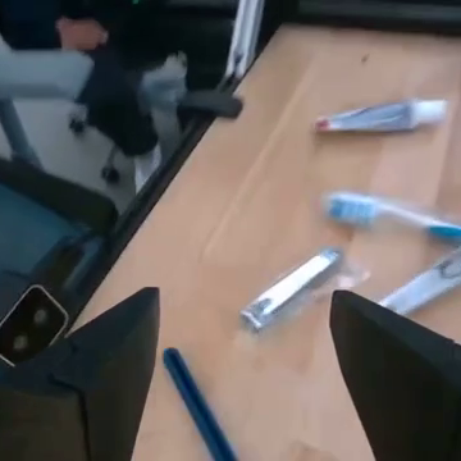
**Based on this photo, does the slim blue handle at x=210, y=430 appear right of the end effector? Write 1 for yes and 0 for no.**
0

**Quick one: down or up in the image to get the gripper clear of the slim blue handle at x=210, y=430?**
Up

